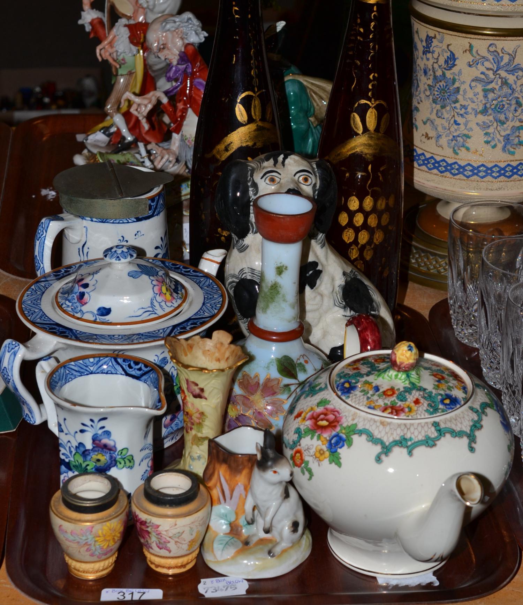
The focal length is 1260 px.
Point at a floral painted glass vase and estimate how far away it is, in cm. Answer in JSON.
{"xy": [274, 319], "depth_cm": 93.0}
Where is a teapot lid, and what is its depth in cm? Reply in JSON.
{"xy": [401, 383], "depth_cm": 83.7}
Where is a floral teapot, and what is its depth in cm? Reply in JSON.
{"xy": [396, 457], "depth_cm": 81.5}
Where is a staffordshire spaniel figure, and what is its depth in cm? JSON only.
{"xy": [318, 258], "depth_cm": 99.5}
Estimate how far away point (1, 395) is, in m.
1.007
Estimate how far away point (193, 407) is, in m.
0.909
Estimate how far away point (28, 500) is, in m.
0.947
